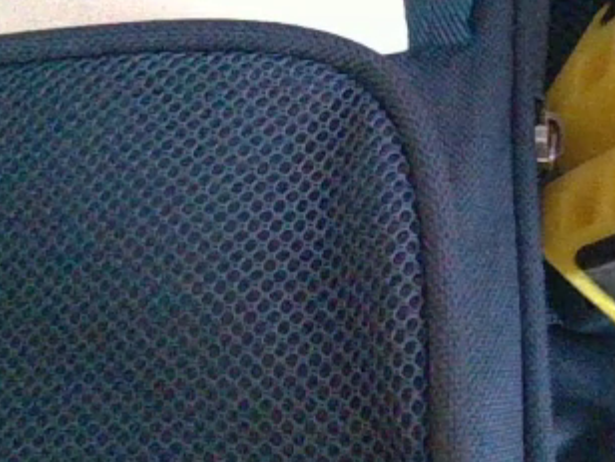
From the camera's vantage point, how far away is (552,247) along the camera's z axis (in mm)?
146

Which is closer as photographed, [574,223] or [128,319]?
[128,319]

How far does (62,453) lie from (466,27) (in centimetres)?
9.6

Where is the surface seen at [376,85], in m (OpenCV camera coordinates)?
(0.011, -0.023, 0.123)

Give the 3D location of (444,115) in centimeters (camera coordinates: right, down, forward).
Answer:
(2.4, -2.1, 13.9)

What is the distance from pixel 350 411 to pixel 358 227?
2.7 cm

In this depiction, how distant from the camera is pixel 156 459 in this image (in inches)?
4.27

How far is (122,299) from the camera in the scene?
11.6 cm

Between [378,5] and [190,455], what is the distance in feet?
0.28

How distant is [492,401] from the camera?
0.12 m

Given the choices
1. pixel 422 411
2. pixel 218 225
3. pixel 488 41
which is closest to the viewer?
pixel 422 411

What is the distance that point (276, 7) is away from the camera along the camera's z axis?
0.15 meters

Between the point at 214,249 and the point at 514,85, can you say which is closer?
the point at 214,249

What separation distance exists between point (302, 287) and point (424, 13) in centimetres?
6.0

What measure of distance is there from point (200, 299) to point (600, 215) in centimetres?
7.2

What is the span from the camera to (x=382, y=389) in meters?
0.10

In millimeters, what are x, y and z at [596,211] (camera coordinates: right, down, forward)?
(53, -4, 138)

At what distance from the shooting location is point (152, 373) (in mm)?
112

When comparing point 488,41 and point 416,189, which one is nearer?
point 416,189

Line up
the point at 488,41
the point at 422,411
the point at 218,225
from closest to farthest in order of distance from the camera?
the point at 422,411, the point at 218,225, the point at 488,41

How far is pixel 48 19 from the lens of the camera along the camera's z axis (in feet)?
0.50

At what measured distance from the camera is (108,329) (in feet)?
0.38

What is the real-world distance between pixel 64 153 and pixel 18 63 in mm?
17
